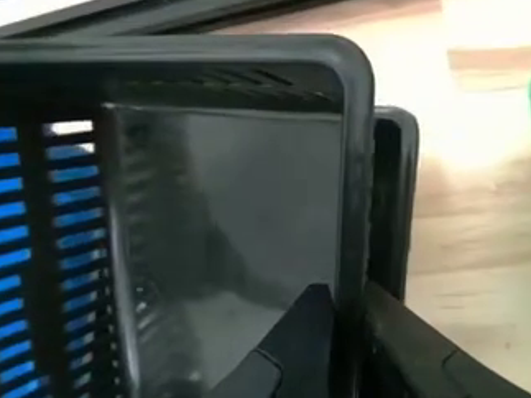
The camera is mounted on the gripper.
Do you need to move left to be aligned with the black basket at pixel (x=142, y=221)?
yes

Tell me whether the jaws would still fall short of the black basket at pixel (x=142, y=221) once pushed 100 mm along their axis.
no

